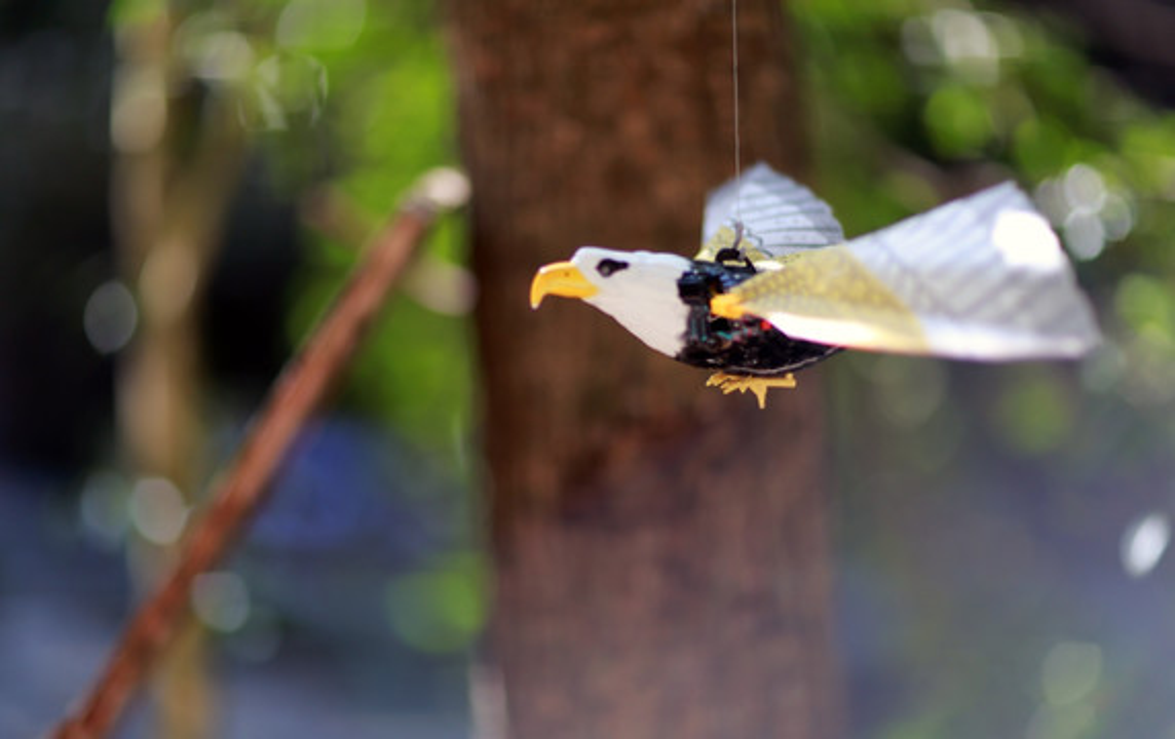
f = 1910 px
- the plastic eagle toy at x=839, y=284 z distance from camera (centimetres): 97
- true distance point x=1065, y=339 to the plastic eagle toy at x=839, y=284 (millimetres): 136
